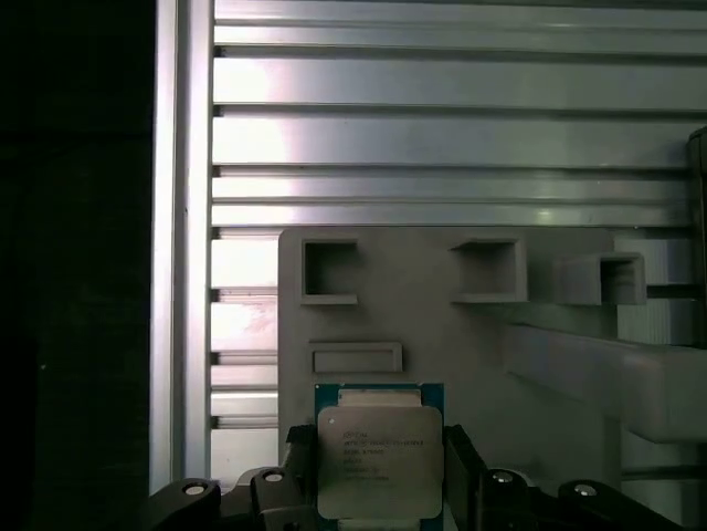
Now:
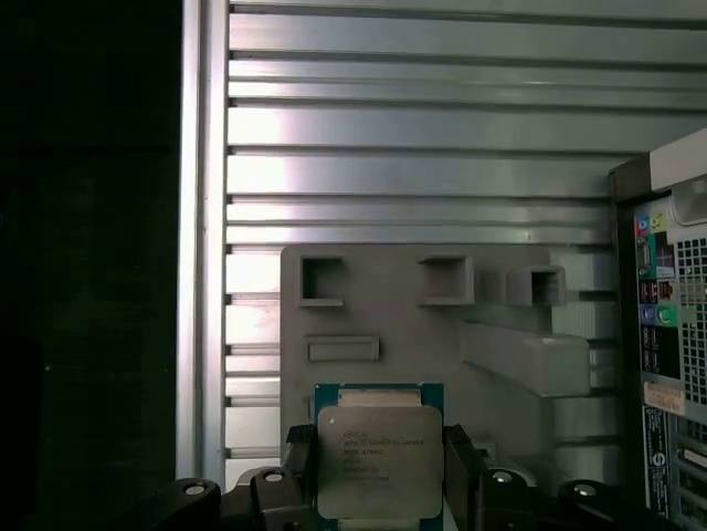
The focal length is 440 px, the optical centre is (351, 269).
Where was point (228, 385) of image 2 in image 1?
[213, 402]
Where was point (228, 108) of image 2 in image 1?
[213, 59]
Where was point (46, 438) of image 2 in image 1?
[42, 440]
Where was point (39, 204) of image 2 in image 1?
[33, 194]
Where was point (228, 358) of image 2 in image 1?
[213, 369]
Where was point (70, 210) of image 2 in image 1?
[65, 201]
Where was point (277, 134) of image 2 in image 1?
[275, 90]
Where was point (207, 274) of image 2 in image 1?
[187, 265]
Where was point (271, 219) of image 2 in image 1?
[266, 196]
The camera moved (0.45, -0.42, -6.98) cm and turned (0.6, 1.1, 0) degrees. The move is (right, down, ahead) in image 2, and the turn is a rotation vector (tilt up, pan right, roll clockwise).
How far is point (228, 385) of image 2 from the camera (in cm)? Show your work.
In image 1: (213, 402)
Lens distortion: small
Corrected for the turn = (213, 402) rotated by (-0.6, -1.1, 0) degrees = (203, 408)
Parallax in x = 203 − 228 = -25 px
Pixels from centre = 203 − 351 = -148 px
Depth = (focal length × move right − pixels from centre × move ahead) / parallax = (440 × 0.45 − (-148) × (-6.98)) / (-25) = (198 − 1033.04) / (-25) = -835.04 / (-25) = 33.4 cm
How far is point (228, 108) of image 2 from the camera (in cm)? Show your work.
In image 1: (213, 59)
Lens distortion: small
Corrected for the turn = (213, 59) rotated by (-0.6, -1.1, 0) degrees = (204, 63)
Parallax in y = 63 − 108 = -45 px
Pixels from centre = 63 − 269 = -206 px
Depth = (focal length × move down − pixels from centre × move ahead) / parallax = (440 × (-0.42) − (-206) × (-6.98)) / (-45) = (-184.8 − 1437.88) / (-45) = -1622.68 / (-45) = 36.1 cm
